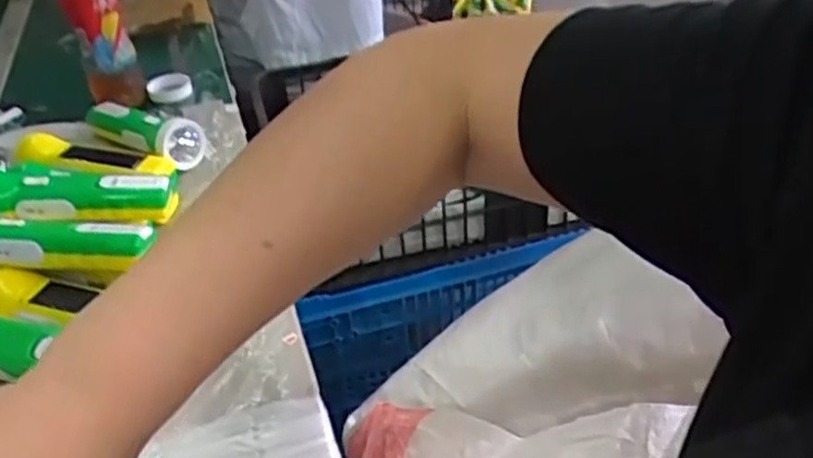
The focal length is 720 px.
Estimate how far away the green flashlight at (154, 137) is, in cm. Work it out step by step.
Endpoints: (93, 106), (204, 154)
Actual size ~ 13.4 cm
Size in the image = sqrt((204 - 93)**2 + (154 - 106)**2) = 121 px
Distance from the camera = focal length * actual size / size in the image = 720 * 13.4 / 121 = 79.7 cm
